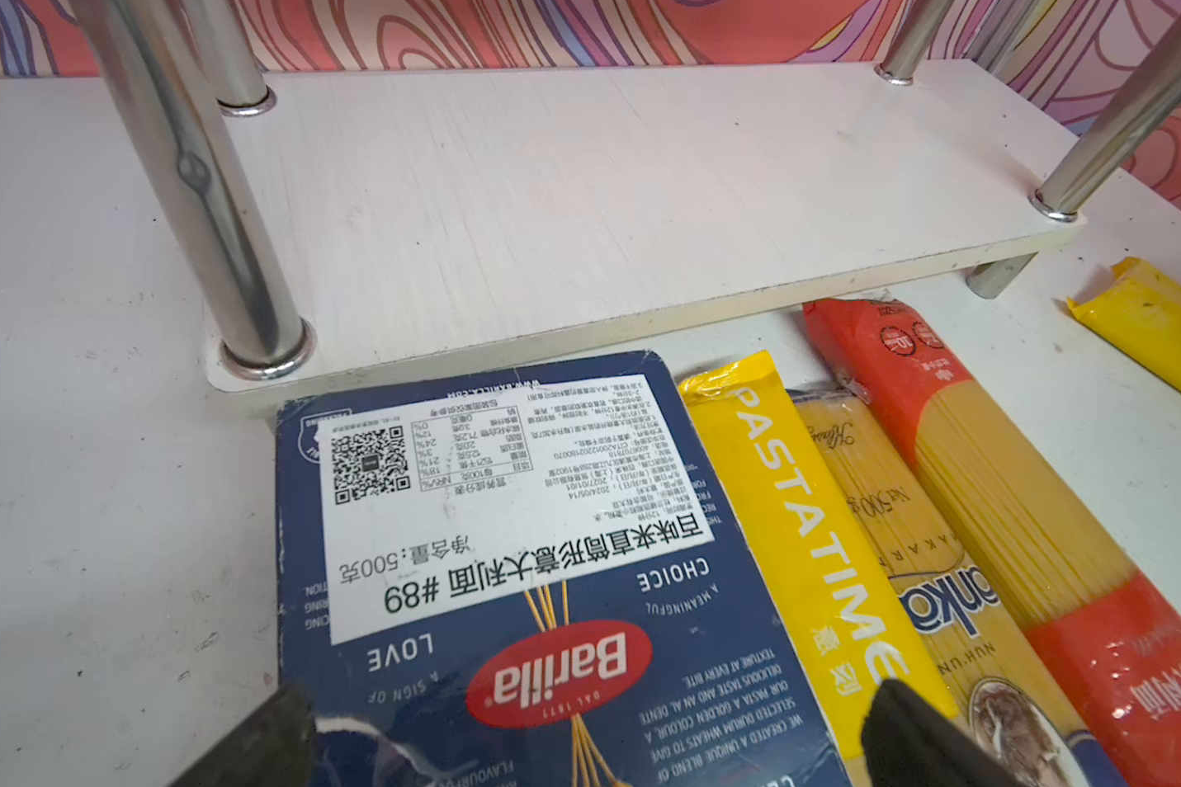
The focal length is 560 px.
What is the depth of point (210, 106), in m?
0.141
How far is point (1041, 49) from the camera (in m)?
0.682
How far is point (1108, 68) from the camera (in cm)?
63.1
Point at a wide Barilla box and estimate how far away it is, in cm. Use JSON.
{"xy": [535, 648], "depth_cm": 15.2}
